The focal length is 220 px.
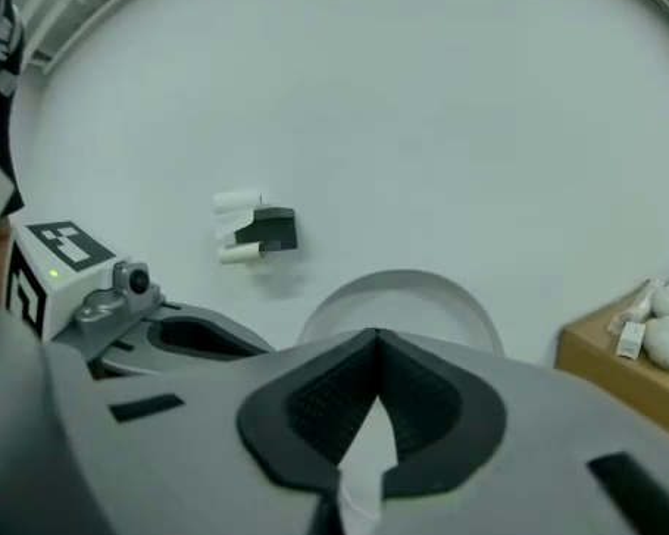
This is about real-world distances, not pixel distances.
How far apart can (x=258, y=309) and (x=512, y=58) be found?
3.441 feet

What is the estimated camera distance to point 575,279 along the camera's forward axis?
442mm

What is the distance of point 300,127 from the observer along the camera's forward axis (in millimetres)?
490

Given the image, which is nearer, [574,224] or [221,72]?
[574,224]

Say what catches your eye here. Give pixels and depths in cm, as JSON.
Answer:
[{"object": "lid", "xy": [405, 299], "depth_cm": 35.6}]

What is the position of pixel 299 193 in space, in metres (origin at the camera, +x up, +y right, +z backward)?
(0.179, -0.090, -0.527)

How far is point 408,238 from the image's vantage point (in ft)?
1.654

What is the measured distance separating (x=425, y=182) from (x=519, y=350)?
572 millimetres

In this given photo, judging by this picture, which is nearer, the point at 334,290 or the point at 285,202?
the point at 334,290

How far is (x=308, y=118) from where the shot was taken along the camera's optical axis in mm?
482

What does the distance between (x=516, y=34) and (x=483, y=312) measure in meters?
0.855

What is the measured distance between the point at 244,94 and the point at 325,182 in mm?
359

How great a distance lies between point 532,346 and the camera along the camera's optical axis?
0.509m

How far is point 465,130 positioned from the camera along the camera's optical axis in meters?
0.418

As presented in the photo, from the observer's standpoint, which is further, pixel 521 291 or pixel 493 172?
pixel 521 291

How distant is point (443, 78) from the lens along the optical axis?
1.295 feet

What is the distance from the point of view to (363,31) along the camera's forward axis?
398 millimetres

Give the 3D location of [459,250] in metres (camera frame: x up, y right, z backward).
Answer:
(0.033, 0.304, -0.488)
